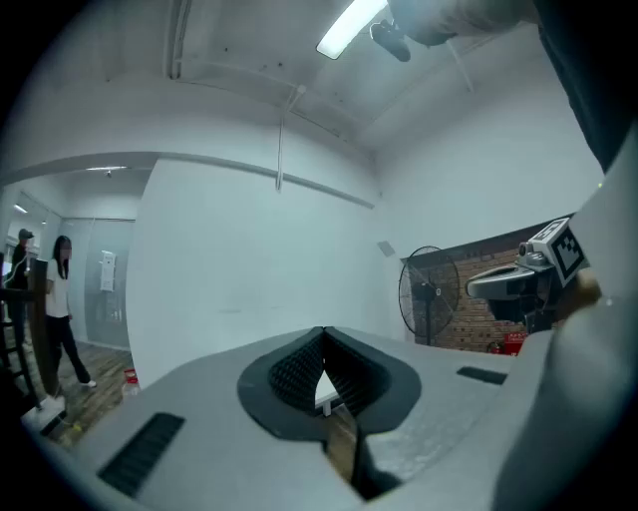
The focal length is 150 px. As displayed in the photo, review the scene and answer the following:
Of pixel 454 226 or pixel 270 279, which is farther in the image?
pixel 454 226

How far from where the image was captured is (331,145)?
5.460 ft

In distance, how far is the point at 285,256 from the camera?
3.706 ft

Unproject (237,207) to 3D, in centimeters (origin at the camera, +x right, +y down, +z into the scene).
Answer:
(-61.1, -34.8, 100.7)

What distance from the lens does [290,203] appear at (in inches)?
49.31

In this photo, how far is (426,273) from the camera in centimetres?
147.2

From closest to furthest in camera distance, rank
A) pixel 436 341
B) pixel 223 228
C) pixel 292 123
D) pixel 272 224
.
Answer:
pixel 223 228
pixel 272 224
pixel 436 341
pixel 292 123

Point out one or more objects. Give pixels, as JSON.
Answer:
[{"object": "brick wall", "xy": [466, 320]}, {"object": "strip light", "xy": [349, 29]}]

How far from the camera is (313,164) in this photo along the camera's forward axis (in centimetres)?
142.5

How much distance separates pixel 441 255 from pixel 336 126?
2119 millimetres

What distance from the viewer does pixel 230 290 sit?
0.878m

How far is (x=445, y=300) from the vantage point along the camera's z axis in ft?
4.177

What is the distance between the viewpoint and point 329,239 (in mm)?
1392

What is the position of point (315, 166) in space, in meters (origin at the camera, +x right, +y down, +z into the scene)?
(-0.050, -0.911, 1.430)

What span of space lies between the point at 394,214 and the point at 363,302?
1.166 m

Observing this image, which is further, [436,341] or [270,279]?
[436,341]

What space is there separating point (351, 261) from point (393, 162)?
1.594 m

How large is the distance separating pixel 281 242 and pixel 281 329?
0.653 meters
